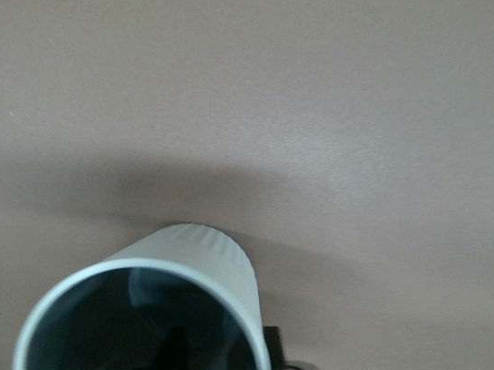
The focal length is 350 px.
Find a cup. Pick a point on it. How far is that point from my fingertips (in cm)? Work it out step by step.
Where the fingertips would meet: at (223, 345), depth: about 16.4 cm
Cup: at (99, 325), depth: about 16.3 cm
Forward = object depth - fingertip depth = 16.3 - 16.4 = -0.1 cm
Right of the fingertips: about -5.7 cm
Down from the fingertips: about -0.9 cm
Distance = sqrt(forward^2 + right^2 + down^2) = sqrt((-0.1)^2 + (-5.7)^2 + (-0.9)^2) = 5.8 cm
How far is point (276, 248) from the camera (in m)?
0.204
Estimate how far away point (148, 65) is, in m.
0.190
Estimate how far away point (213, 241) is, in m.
0.166
